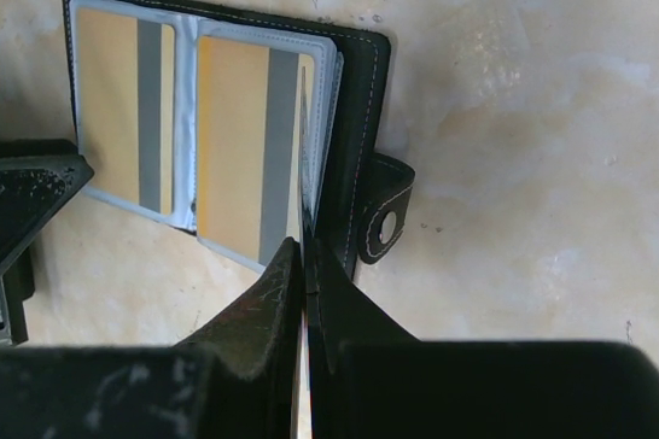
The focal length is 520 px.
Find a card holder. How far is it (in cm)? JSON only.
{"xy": [359, 180], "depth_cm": 17.8}
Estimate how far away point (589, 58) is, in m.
0.148
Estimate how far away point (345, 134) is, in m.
0.177
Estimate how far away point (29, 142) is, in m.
0.250
